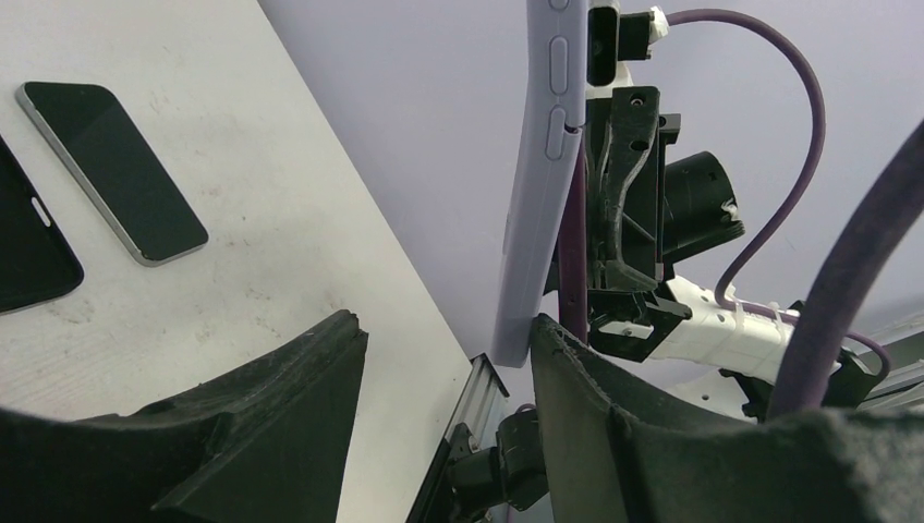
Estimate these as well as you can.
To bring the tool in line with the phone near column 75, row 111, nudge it left.
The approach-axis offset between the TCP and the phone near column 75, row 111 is 22.1 cm.
